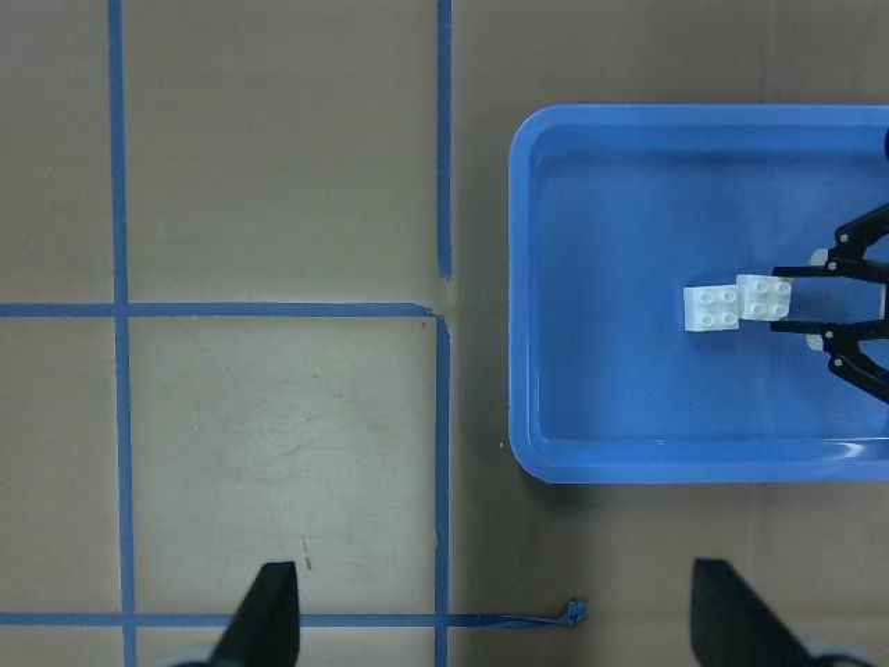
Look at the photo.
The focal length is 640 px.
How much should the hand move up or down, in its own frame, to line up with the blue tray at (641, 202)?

0.120 metres up

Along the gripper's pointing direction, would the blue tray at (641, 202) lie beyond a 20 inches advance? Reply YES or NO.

NO

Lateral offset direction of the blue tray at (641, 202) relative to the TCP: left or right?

right

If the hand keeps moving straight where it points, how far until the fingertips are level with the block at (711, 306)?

0.310 metres

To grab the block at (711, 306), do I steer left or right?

right

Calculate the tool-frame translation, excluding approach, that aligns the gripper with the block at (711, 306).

0.174 metres right, 0.044 metres up

